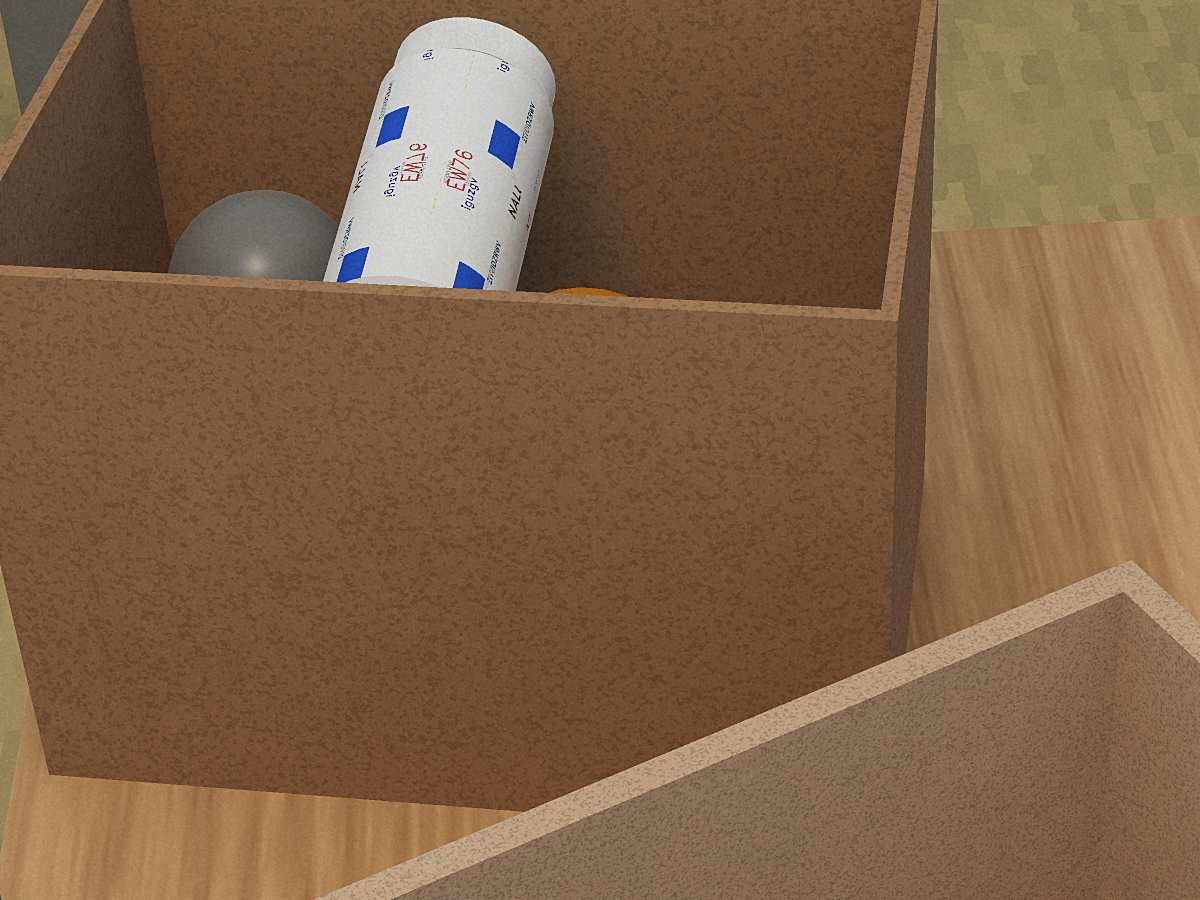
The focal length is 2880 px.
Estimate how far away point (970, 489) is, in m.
1.134
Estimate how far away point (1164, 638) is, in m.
0.816
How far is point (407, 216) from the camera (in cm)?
92.7
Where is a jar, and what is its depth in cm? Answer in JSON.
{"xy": [450, 162], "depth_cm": 94.2}
